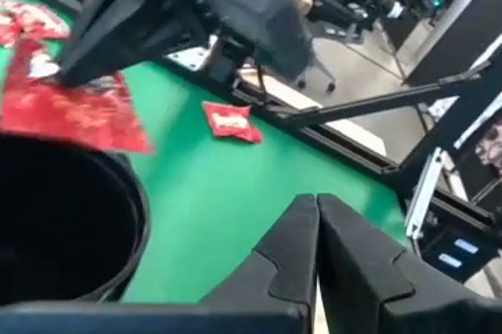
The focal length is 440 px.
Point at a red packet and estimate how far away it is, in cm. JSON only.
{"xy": [83, 114], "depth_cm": 22.2}
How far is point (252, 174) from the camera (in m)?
0.586
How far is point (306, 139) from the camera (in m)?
0.727
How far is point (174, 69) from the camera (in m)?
0.685
